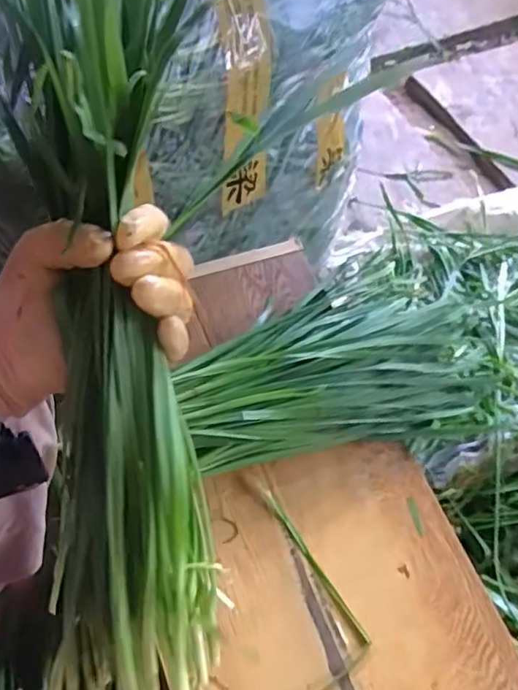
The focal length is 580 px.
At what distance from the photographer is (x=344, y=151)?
814 millimetres

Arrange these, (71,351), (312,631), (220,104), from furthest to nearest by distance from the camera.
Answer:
(220,104) → (312,631) → (71,351)

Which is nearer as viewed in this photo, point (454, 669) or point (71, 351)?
point (71, 351)

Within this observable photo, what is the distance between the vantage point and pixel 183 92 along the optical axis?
0.59 meters

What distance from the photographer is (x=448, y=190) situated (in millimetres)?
1169

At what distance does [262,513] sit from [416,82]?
3.406 feet

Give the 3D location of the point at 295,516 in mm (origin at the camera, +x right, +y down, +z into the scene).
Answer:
(31, 169, 562)

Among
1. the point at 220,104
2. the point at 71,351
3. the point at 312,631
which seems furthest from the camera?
the point at 220,104

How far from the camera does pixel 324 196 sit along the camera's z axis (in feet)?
2.78

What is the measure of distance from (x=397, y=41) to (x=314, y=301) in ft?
3.02

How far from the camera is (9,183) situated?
1.772 ft

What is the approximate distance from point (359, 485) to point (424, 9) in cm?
124.0

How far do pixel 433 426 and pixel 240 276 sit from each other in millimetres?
270

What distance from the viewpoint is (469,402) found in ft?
2.19

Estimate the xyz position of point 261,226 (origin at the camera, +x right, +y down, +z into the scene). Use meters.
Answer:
(-0.006, -0.142, 0.758)

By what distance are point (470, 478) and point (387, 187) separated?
1.996ft

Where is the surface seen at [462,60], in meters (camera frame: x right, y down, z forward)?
(0.399, -0.579, 1.387)

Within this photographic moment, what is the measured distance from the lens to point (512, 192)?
1.18 m

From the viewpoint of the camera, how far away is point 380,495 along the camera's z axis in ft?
1.94

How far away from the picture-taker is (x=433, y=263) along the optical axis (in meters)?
1.07

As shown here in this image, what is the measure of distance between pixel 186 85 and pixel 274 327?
0.834 feet
